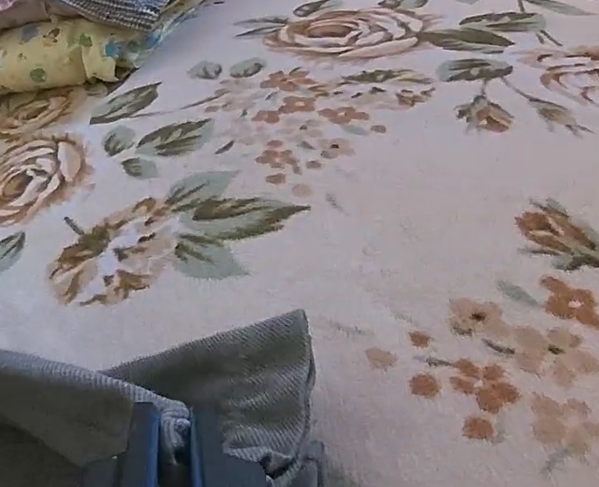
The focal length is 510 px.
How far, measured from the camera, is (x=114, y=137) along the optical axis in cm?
42.5

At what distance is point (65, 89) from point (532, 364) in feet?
1.93

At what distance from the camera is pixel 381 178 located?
30.3cm

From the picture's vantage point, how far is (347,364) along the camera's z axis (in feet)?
0.70

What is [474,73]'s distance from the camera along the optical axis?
14.56 inches

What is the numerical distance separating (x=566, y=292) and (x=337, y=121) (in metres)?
0.20

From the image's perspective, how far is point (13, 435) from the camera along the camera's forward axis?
0.635 feet

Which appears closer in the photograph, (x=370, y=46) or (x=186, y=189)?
(x=186, y=189)

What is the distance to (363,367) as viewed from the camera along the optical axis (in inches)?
8.31

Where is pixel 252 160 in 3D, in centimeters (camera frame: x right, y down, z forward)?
(-3.1, -5.8, 34.7)

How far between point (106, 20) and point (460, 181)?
0.42 metres

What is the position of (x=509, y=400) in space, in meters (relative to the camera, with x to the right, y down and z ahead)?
(0.087, 0.059, 0.183)

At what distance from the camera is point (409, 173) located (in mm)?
300

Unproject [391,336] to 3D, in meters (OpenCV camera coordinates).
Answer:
(0.042, 0.040, 0.220)

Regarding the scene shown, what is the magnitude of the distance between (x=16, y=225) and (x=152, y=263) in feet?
0.53

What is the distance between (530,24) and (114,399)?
0.47m

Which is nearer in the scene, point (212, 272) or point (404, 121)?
point (212, 272)

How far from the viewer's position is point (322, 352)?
0.22 meters

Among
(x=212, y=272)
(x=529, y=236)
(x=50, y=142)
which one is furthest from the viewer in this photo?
(x=50, y=142)

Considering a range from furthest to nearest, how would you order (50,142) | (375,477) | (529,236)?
(50,142) > (529,236) > (375,477)

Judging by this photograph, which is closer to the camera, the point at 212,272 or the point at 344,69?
the point at 212,272

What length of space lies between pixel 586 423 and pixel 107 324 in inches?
9.57

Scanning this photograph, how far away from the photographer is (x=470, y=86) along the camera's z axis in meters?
0.36
